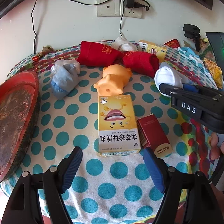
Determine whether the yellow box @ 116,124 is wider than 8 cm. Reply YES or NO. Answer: NO
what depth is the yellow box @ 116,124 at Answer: Roughly 13.4 cm
